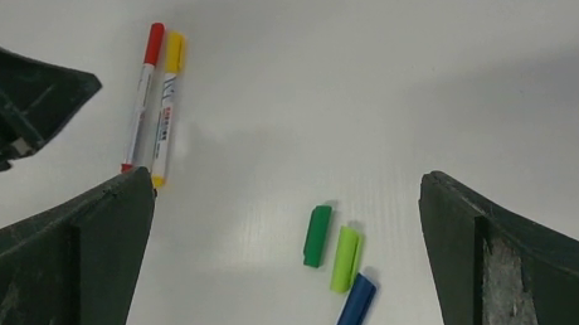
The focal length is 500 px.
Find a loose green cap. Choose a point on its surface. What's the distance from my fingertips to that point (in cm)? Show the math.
Where the fingertips would meet: pixel (295, 175), depth ≈ 14.9 cm
Loose green cap: pixel (317, 237), depth ≈ 33.1 cm
Ahead = object depth − fingertip depth = 33.1 − 14.9 = 18.2 cm
Right of the fingertips ≈ 1.1 cm
Down from the fingertips ≈ 6.2 cm
Total distance = √(ahead² + right² + down²) = √(18.2² + 1.1² + 6.2²) = 19.3 cm
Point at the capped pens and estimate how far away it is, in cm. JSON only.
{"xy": [165, 110], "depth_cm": 41.7}
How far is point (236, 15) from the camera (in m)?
0.43
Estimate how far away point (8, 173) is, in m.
0.46
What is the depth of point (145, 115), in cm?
42.9
